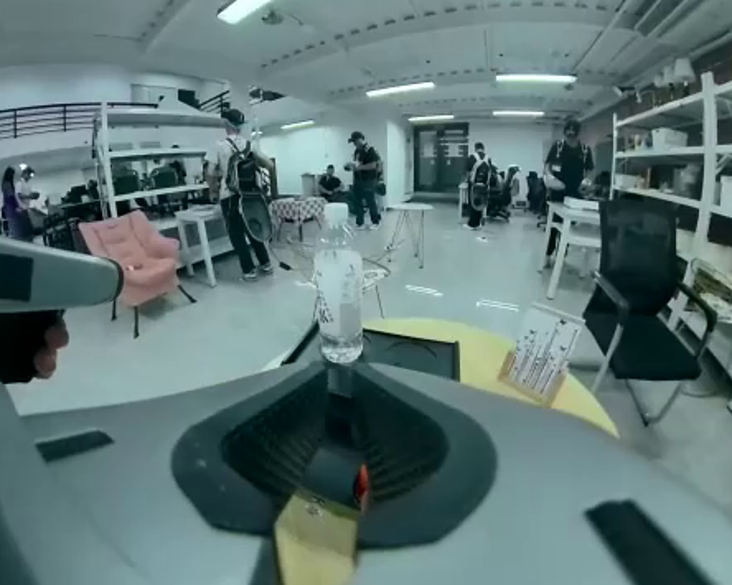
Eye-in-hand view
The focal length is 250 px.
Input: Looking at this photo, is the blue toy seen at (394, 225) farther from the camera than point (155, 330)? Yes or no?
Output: No blue toy in view, so I can't say.
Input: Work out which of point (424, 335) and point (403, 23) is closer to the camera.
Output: In the comparison between point (424, 335) and point (403, 23), the closer to the camera is point (424, 335).
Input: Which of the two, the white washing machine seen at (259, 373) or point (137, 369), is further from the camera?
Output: I can't answer that: there isn't a white washing machine in the photo.
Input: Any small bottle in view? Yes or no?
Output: yes
